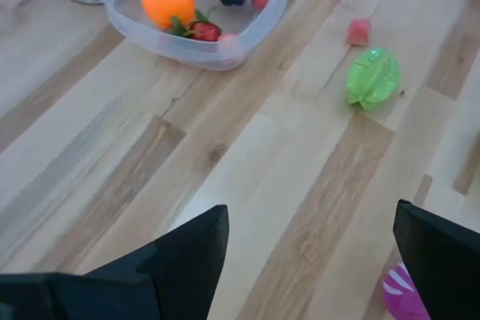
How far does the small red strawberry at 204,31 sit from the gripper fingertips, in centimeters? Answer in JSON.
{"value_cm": 25.6}
